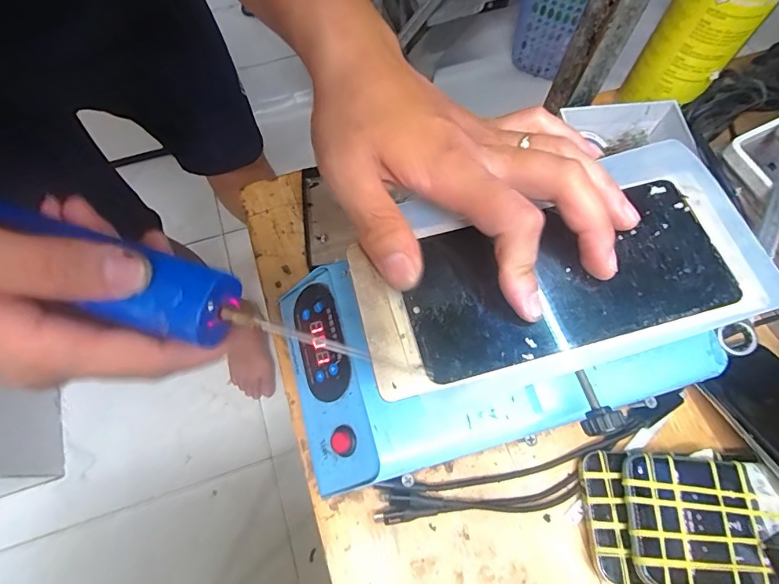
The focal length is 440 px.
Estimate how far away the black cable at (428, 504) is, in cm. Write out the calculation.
Endpoints: (384, 496), (682, 403)
True size ≈ 21.2 cm
Size in pixels = sqrt((682 - 384)^2 + (496 - 403)^2) = 312 px
Depth = focal length * true size / size in pixels = 440 * 21.2 / 312 = 29.9 cm
